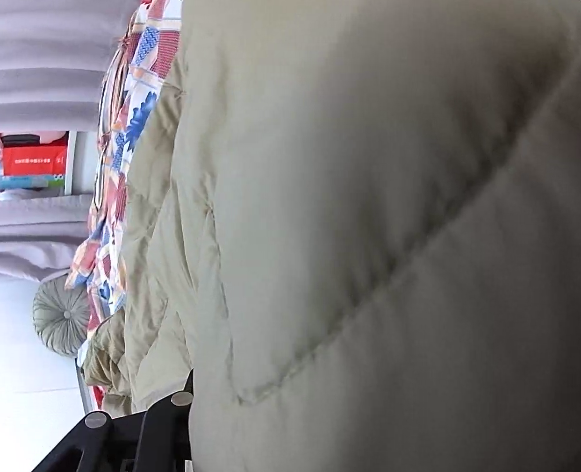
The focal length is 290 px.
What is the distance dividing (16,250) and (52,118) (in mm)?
628

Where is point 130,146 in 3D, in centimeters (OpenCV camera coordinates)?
(-30.3, -18.4, 48.1)

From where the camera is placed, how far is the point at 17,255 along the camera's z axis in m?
0.837

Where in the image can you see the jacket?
(407, 233)

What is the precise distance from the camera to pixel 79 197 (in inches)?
40.78

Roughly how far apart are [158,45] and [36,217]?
98.7cm

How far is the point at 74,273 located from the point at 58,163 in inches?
21.08

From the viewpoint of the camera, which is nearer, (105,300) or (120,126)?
(120,126)

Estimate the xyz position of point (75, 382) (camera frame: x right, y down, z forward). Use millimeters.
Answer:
(-912, 602, 849)

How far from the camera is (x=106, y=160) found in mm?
675

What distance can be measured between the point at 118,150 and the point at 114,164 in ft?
0.149

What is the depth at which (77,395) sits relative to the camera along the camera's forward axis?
82.1 cm

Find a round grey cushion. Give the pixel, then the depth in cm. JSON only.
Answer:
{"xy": [61, 318], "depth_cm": 90.6}

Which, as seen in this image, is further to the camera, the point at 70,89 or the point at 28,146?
the point at 28,146

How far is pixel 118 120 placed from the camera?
592mm

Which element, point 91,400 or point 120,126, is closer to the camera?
point 120,126

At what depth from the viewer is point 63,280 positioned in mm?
942

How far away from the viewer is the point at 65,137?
94.1 centimetres

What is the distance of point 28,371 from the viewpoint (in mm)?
729

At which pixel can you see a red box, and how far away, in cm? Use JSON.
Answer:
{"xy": [32, 159], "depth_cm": 85.9}
